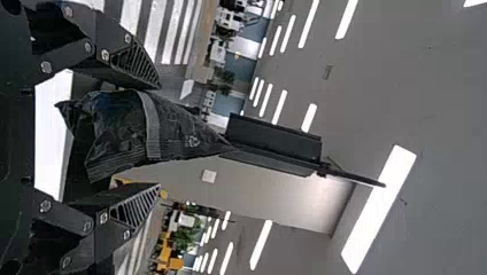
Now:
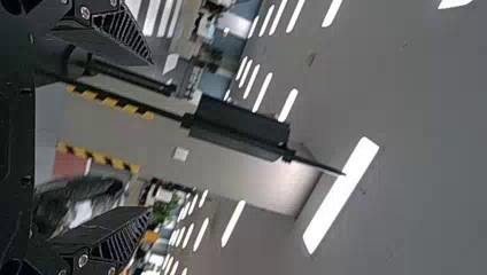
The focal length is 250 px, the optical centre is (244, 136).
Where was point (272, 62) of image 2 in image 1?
[286, 79]
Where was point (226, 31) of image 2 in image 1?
[237, 54]
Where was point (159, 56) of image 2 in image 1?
[175, 83]
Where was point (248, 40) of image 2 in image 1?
[259, 61]
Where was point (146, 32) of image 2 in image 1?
[164, 61]
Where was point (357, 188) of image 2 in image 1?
[398, 199]
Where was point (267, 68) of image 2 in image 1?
[280, 85]
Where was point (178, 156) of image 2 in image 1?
[206, 178]
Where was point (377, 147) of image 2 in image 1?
[414, 155]
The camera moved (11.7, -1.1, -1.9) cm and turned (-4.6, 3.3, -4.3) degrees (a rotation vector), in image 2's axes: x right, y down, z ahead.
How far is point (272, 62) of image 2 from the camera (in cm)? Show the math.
In image 1: (286, 79)
Lens distortion: small
With the camera's turn undone = (286, 79) rotated by (4.6, -3.3, 4.3) degrees = (277, 61)
Shift in x = 277 − 272 = 5 px, too small to triangulate
Depth by eye ≈ 660.7 cm
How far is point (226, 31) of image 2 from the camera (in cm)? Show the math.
In image 1: (237, 54)
Lens distortion: small
With the camera's turn undone = (237, 54) rotated by (4.6, -3.3, 4.3) degrees = (229, 30)
Shift in x = 229 − 226 = 3 px, too small to triangulate
Depth by eye ≈ 1112.4 cm
